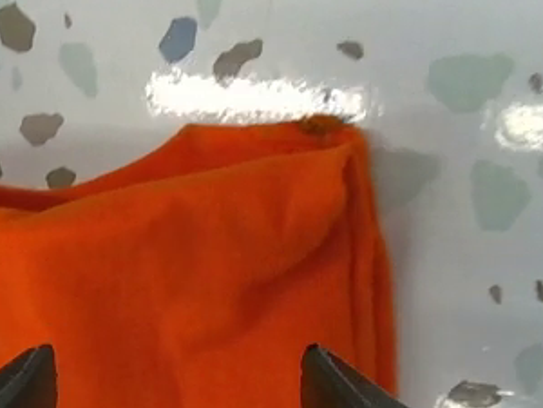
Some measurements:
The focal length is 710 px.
If I'm looking through this camera, how far away is the surface at x=523, y=180, in cm? Answer: 20.0 centimetres.
distance the surface at x=460, y=363 and the surface at x=440, y=276
Give it in cm. Answer: 2.6 centimetres.
How far is the surface at x=84, y=350 away from the surface at x=377, y=17, in cm? Answer: 12.8 centimetres.
Estimate depth: the surface at x=440, y=276. Give it in cm. Answer: 21.0 centimetres.
